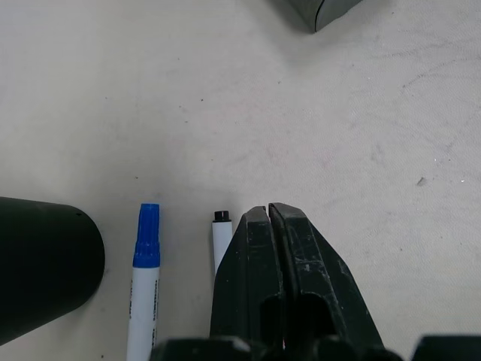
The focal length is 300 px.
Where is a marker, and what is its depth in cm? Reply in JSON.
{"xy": [144, 289], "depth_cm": 13.4}
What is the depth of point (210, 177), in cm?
14.8
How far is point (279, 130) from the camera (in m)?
0.14
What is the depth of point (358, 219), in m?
0.13
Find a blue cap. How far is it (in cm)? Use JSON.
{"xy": [147, 246], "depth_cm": 13.4}
